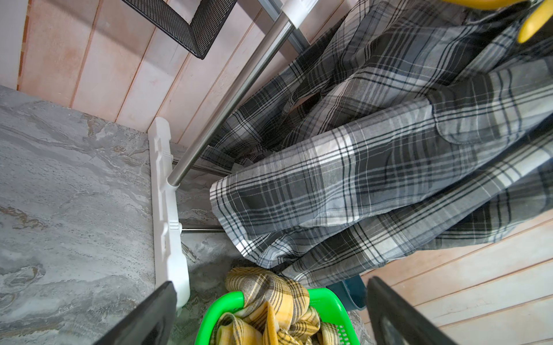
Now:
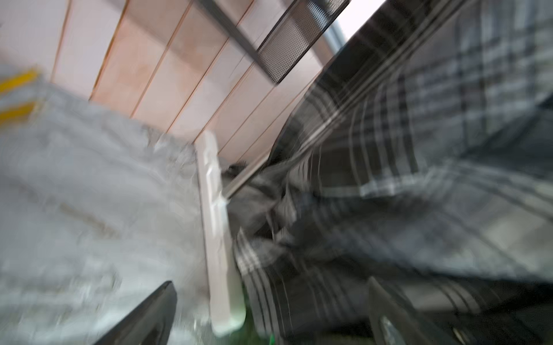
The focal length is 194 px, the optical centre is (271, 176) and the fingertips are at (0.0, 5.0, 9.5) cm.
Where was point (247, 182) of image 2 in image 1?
[191, 164]
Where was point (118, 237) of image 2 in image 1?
[43, 227]
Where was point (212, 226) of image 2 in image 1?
[160, 212]
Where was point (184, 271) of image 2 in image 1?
[125, 258]
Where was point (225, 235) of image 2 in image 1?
[172, 219]
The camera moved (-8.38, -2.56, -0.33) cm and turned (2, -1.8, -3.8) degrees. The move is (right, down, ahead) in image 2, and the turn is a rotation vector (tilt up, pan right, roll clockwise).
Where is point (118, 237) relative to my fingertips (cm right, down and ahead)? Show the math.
Match in image 1: (43, 227)
Lens distortion: small
Corrected for the turn = (43, 227) rotated by (-2, 1.8, 3.8) degrees = (52, 218)
Shift in x = 52 - 118 = -66 px
Pixels from centre = 52 - 271 = -219 px
Depth = (focal length * move right - pixels from centre * move ahead) / shift = (194 * (-8.38) - (-219) * (-0.33)) / (-66) = (-1625.72 - 72.27) / (-66) = -1697.99 / (-66) = 25.7 cm
Right of the camera: about -20.3 cm
Down from the camera: about 7.6 cm
From the fingertips = (right, down, depth) - fingertips = (-20.3, 7.6, 25.7) - (0.0, 5.0, 9.5) = (-20.3, 2.6, 16.2) cm
Would closing now pinch that exact spot? no
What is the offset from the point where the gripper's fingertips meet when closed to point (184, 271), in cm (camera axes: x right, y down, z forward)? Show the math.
Match in image 1: (125, 258)
Lens distortion: small
Corrected for the turn = (125, 258) rotated by (-2, 1.8, 3.8) degrees = (127, 254)
Shift in x = 127 - 184 = -57 px
Pixels from centre = 127 - 271 = -144 px
Depth = (focal length * move right - pixels from centre * move ahead) / shift = (194 * (-8.38) - (-144) * (-0.33)) / (-57) = (-1625.72 - 47.52) / (-57) = -1673.24 / (-57) = 29.4 cm
Right of the camera: about -13.3 cm
Down from the camera: about 13.5 cm
From the fingertips = (right, down, depth) - fingertips = (-13.3, 13.5, 29.4) - (0.0, 5.0, 9.5) = (-13.3, 8.5, 19.9) cm
Would closing now pinch that exact spot? no
